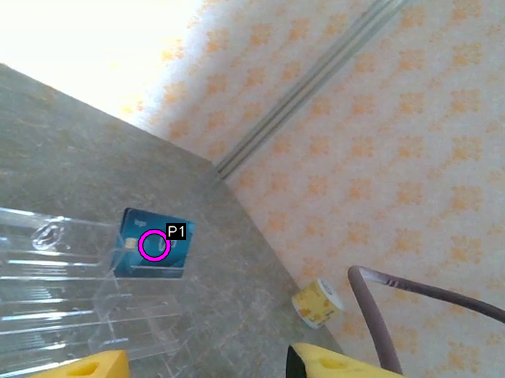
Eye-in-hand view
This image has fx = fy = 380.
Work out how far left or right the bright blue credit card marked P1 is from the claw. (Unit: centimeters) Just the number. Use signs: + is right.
-4.8
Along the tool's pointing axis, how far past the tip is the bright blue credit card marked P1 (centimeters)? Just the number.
21.1
